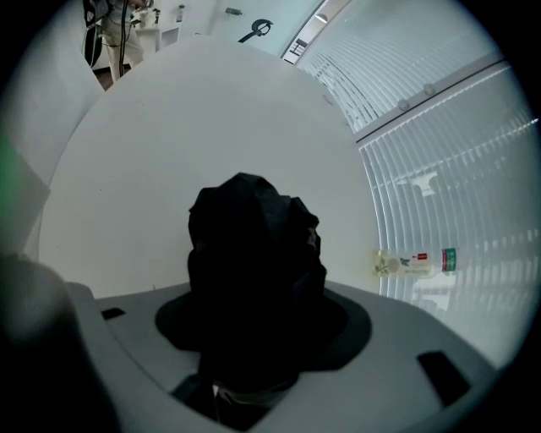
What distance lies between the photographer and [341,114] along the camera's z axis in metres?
0.37

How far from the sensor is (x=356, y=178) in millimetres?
287

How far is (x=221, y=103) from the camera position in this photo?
0.16 m

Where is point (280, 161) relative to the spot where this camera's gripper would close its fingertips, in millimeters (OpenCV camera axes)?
(22, -134, 75)

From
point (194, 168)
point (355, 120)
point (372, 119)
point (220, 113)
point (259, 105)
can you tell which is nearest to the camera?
point (194, 168)

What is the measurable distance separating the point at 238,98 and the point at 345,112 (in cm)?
46.9

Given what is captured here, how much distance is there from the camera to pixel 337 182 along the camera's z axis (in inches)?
9.39

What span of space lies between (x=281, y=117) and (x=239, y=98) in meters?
0.09

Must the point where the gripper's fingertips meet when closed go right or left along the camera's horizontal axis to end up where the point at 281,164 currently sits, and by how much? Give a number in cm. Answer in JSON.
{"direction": "right", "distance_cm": 2.4}

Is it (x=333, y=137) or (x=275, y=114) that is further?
(x=333, y=137)

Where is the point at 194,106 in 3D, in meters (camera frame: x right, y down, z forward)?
(-0.115, -0.167, 0.143)

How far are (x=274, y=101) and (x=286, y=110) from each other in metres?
0.03

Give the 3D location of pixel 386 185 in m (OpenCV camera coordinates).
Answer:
(0.344, -0.088, 0.296)

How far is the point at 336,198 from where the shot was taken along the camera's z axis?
223mm

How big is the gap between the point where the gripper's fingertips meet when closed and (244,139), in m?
0.17

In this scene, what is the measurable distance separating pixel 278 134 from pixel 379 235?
0.37m

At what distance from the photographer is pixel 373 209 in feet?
1.00

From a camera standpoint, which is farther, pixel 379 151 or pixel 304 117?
pixel 379 151

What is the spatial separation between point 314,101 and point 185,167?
416 mm

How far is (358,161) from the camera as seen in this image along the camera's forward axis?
1.056 ft

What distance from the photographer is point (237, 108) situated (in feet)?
0.57

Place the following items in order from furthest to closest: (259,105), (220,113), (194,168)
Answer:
(259,105), (220,113), (194,168)

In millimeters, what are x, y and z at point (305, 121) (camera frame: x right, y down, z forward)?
(79, -212, 245)

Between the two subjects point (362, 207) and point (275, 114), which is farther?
point (362, 207)

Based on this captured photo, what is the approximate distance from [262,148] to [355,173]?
26.3 cm

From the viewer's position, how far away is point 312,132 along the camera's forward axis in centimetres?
24.4
